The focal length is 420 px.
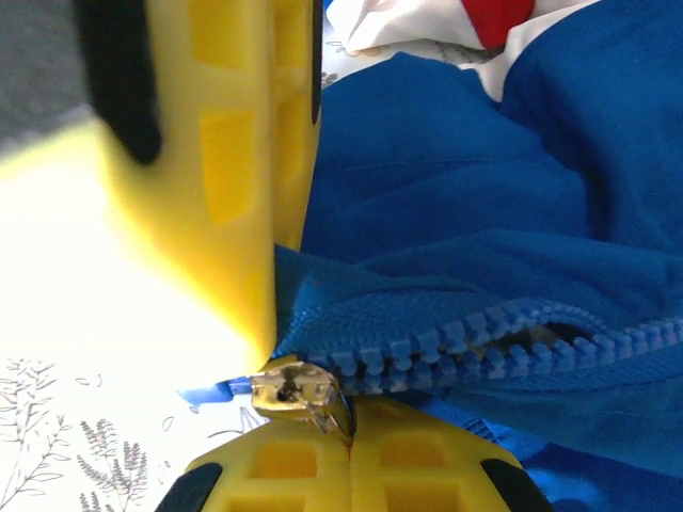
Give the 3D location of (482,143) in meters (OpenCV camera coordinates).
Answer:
(0.057, -0.046, 0.171)

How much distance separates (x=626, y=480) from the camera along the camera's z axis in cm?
11.2

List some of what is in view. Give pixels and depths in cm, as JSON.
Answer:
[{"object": "teeth", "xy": [480, 347], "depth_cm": 8.5}, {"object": "zipper slider", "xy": [290, 390], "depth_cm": 7.0}]

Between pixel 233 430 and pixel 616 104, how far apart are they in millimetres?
187

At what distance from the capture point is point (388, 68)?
194mm

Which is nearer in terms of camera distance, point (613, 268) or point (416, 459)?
point (416, 459)

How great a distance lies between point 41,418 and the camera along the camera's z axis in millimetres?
143

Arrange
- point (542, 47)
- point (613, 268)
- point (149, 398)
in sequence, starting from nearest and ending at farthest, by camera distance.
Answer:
1. point (613, 268)
2. point (149, 398)
3. point (542, 47)

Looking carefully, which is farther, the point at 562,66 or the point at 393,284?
the point at 562,66

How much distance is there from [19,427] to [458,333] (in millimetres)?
153

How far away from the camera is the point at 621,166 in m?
0.15

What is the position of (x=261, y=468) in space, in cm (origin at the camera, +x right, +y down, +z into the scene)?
(-1.4, 3.6, 6.9)

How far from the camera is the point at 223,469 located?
62 millimetres

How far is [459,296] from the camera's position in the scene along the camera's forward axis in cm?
8.6

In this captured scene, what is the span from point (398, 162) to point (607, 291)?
0.09m

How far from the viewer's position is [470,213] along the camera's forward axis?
0.503 ft

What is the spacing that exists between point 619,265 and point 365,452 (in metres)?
0.10

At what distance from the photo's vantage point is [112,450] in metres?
0.14
